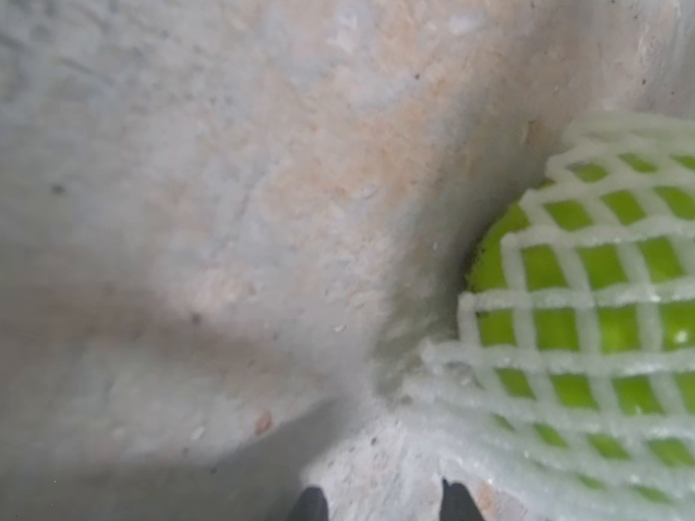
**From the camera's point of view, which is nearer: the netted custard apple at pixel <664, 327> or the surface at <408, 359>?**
the netted custard apple at pixel <664, 327>

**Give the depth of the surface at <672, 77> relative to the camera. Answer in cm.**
17.0 centimeters

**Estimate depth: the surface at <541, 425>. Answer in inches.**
3.4 inches

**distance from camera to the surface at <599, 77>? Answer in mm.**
125 millimeters

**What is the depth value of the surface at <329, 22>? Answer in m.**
0.063 meters

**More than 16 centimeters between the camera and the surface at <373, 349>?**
no

